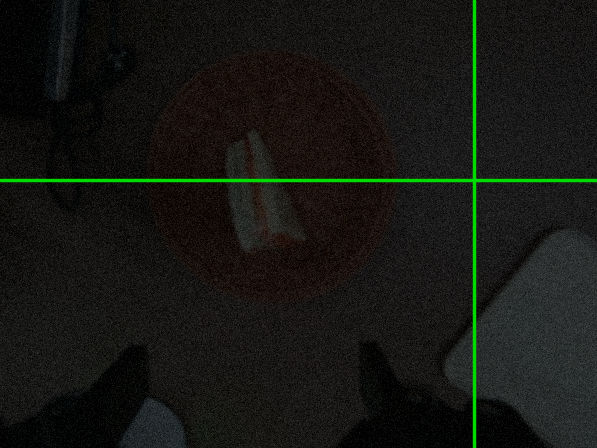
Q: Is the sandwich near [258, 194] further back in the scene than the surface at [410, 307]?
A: No.
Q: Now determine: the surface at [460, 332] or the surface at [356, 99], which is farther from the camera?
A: Of the surface at [460, 332] and the surface at [356, 99], the one sitting further away is the surface at [460, 332].
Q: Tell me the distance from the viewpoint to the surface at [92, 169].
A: Looking through the camera, the surface at [92, 169] is about 48.8 cm away.
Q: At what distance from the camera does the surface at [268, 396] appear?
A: In camera coordinates, the surface at [268, 396] has a depth of 54.8 cm.
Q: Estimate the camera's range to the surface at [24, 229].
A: The surface at [24, 229] appears at a camera distance of 51.3 cm.
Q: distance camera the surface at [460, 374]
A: The camera's distance to the surface at [460, 374] comes out to 51.8 cm.
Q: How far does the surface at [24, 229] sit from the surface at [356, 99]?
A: The segment joining the surface at [356, 99] and the surface at [24, 229] has a length of 49.2 cm.
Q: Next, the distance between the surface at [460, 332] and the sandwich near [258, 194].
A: Straight-line distance, the surface at [460, 332] to the sandwich near [258, 194]: 34.9 cm.
